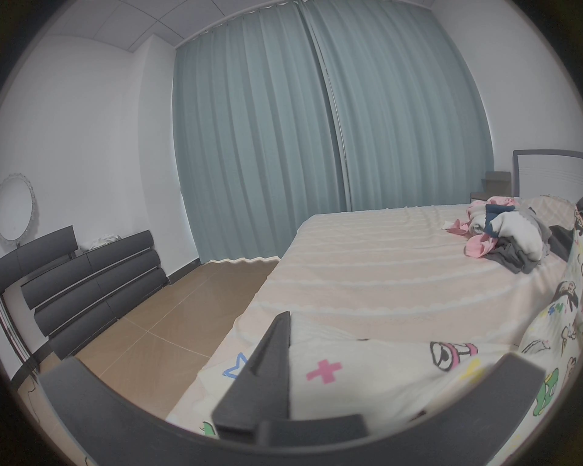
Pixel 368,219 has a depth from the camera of 74.1 cm.
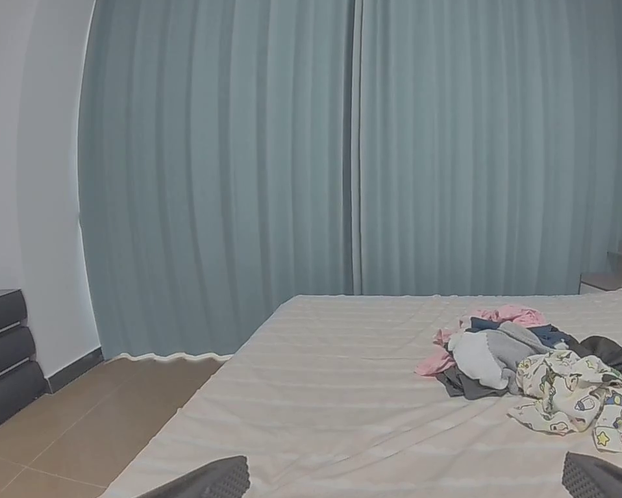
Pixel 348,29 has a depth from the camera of 160.5 cm.
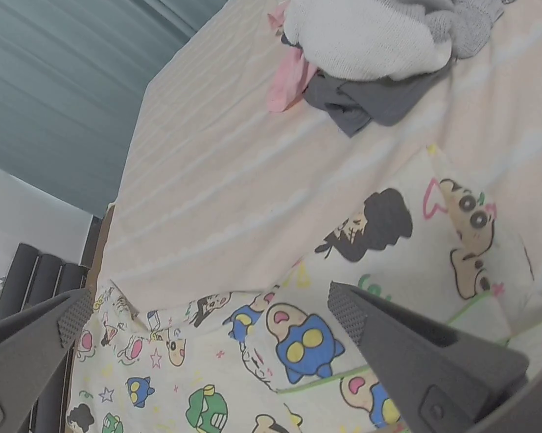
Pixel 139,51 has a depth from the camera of 95.7 cm.
